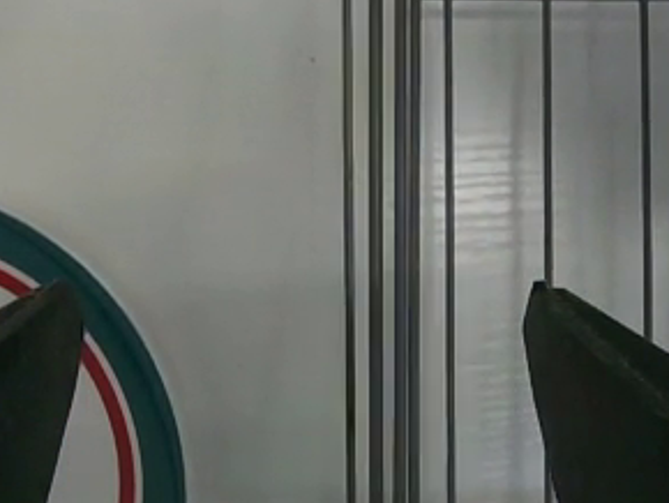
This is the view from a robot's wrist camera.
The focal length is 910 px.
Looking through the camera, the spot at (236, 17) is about 11.5 inches away.
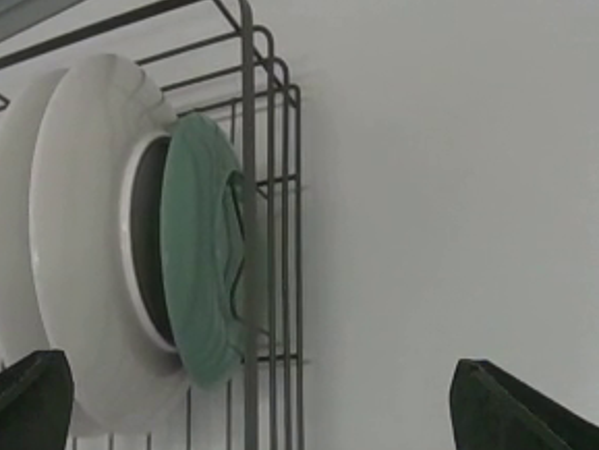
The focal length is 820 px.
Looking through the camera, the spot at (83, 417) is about 14.8 inches away.
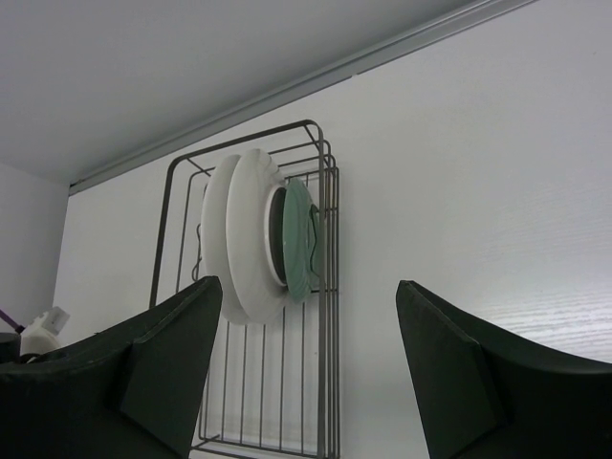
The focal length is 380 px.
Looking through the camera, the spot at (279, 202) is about 16.1 inches away.
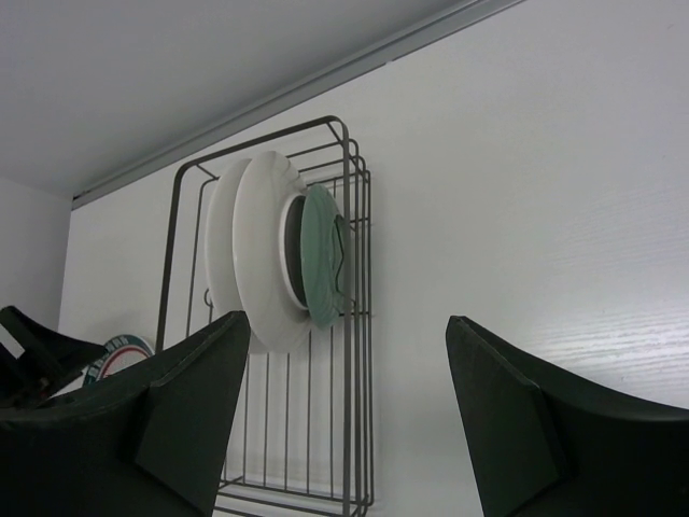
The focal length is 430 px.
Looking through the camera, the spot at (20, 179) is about 34.1 inches away.
